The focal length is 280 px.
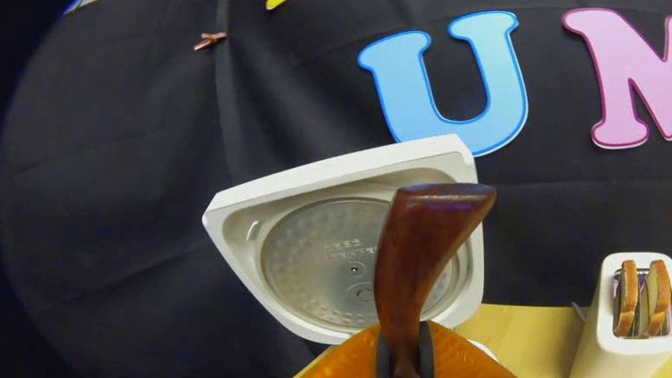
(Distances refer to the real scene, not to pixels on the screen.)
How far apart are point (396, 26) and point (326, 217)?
493 millimetres

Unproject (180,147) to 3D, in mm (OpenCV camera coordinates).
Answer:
(-532, -157, 809)

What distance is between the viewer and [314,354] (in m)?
0.93

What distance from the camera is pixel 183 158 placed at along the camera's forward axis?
821 mm

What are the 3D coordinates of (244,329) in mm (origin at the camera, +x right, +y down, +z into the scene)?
(-385, 588, 896)

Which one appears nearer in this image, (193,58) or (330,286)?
(330,286)

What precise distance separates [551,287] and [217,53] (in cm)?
118.4

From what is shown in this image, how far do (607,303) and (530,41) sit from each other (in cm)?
49.5

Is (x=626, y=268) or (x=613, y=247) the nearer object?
(x=626, y=268)

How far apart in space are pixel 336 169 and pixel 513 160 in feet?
1.31

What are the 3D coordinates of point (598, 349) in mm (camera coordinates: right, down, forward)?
(259, 198, 139)

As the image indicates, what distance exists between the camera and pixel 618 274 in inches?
7.86

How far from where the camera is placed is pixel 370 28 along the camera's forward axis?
1.638 ft

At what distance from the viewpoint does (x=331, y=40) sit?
555 mm

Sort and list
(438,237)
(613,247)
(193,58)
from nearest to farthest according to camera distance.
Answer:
1. (438,237)
2. (613,247)
3. (193,58)

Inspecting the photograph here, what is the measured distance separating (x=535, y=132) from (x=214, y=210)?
50.3 cm

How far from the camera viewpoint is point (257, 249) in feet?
0.83

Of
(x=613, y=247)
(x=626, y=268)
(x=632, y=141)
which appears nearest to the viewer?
(x=626, y=268)

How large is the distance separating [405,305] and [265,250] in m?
0.19

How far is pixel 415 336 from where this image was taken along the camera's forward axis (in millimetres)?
102

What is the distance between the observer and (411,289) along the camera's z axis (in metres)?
0.09

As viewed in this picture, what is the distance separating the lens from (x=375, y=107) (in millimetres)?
564
